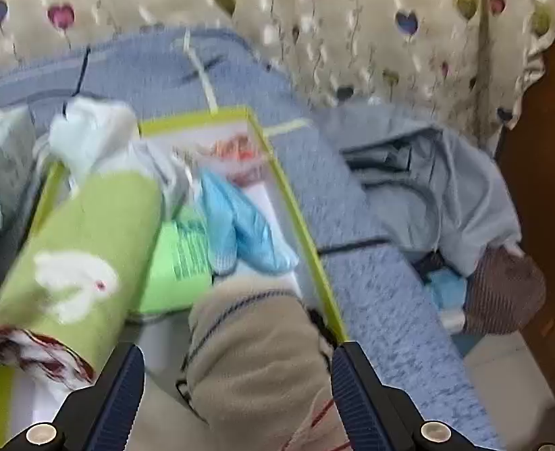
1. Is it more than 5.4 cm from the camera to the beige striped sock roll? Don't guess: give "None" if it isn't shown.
Yes
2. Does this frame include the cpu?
No
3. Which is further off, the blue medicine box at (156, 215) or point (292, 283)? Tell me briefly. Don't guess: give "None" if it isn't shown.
None
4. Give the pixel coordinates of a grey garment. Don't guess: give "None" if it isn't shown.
(433, 194)
